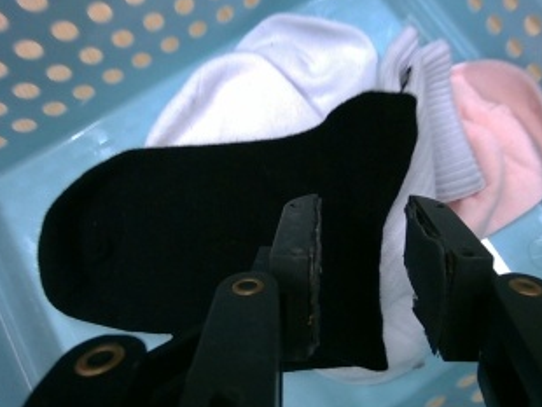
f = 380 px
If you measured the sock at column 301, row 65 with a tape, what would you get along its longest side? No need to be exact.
around 10 cm
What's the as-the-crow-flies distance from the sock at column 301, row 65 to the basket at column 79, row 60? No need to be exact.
around 10 cm
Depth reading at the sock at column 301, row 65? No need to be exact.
around 18 cm
